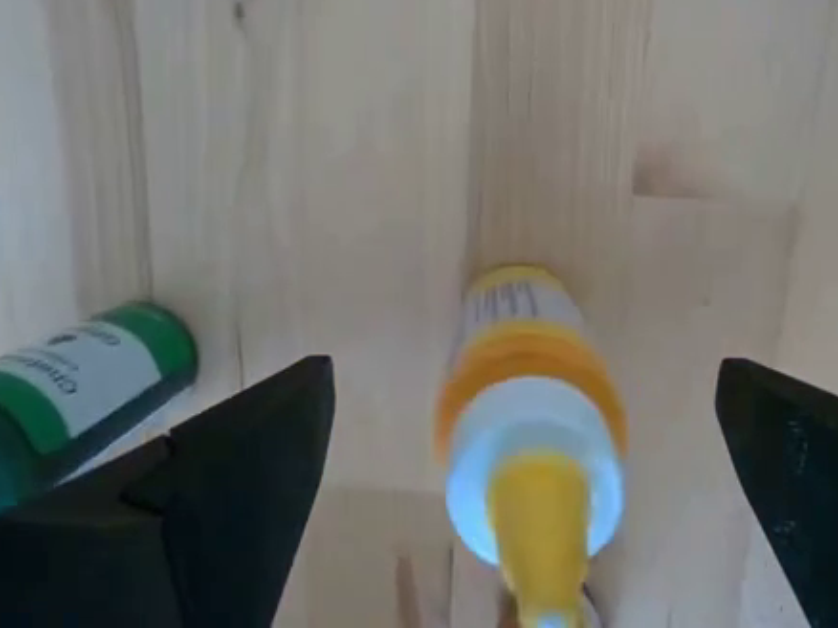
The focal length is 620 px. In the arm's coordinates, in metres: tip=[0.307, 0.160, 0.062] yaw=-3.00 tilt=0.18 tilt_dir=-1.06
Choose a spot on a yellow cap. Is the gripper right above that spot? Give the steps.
Yellow cap: pixel (538, 491)
Going straight down, the gripper lands at: (533, 385)
Offset right in the picture ≈ 0.000 m
Offset up in the picture ≈ -0.006 m
Picture right, in the arm's axes = (cos(yaw), sin(yaw)) = (cos(-3.00), sin(-3.00)) = (-0.990, -0.141)
Picture up, in the arm's axes = (-sin(yaw), cos(yaw)) = (0.141, -0.990)
Move = offset right · picture right + offset up · picture up = 0.000 · (-0.990, -0.141) + (-0.006) · (0.141, -0.990) = (-0.001, 0.006) m
Goal = tip + move = (0.307, 0.160) + (-0.001, 0.006) = (0.306, 0.166) m
Distance to move = √((-0.001)² + 0.006²) = 0.006 m
Lined up (within 0.02 m)? 0.006 < 0.02, so yes
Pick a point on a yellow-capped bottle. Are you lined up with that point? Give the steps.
Yellow-capped bottle: pixel (529, 418)
Going straight down, the gripper lands at: (533, 385)
Offset right in the picture ≈ -0.002 m
Offset up in the picture ≈ 0.002 m
Picture right, in the arm's axes = (cos(yaw), sin(yaw)) = (cos(-3.00), sin(-3.00)) = (-0.990, -0.141)
Picture up, in the arm's axes = (-sin(yaw), cos(yaw)) = (0.141, -0.990)
Move = offset right · picture right + offset up · picture up = -0.002 · (-0.990, -0.141) + 0.002 · (0.141, -0.990) = (0.002, -0.002) m
Goal = tip + move = (0.307, 0.160) + (0.002, -0.002) = (0.309, 0.158) m
Distance to move = √(0.002² + (-0.002)²) = 0.003 m
Lined up (within 0.02 m)? 0.003 < 0.02, so yes
